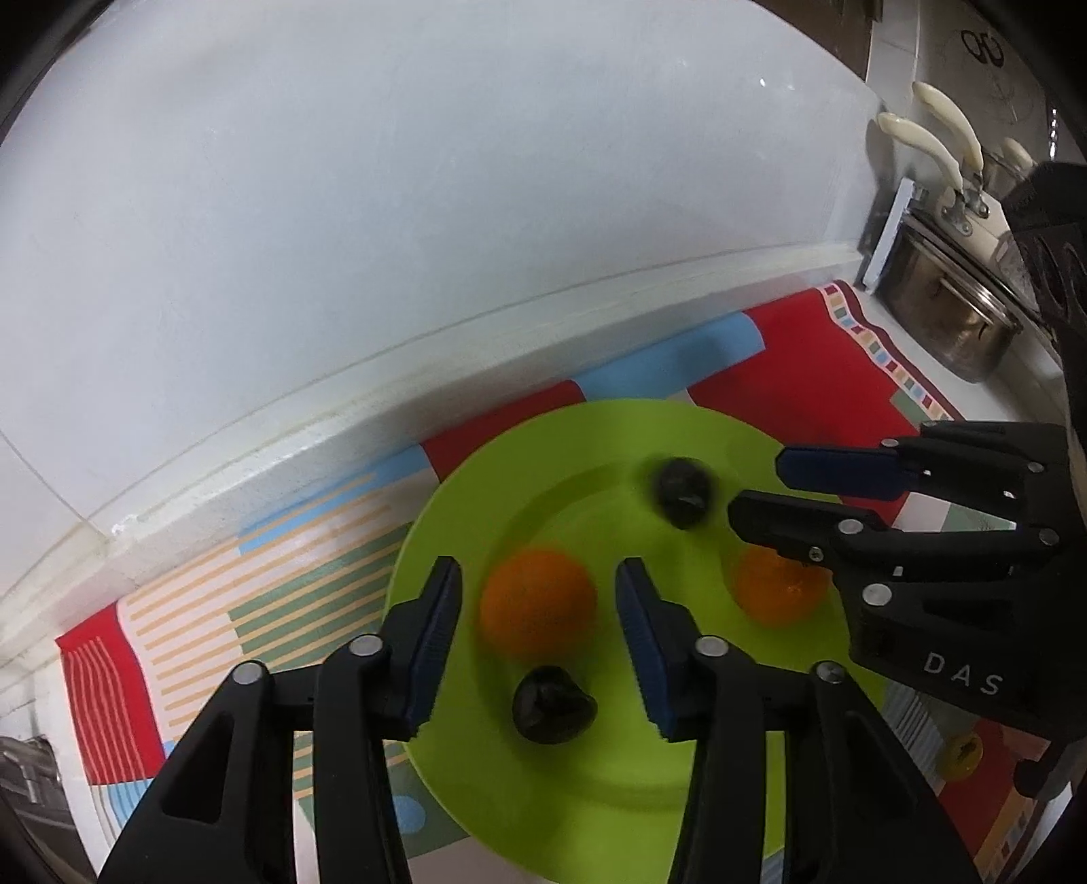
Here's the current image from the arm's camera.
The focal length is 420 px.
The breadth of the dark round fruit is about 1.1 in.
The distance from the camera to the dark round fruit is 6.8 in.
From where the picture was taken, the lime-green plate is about 4.6 in away.
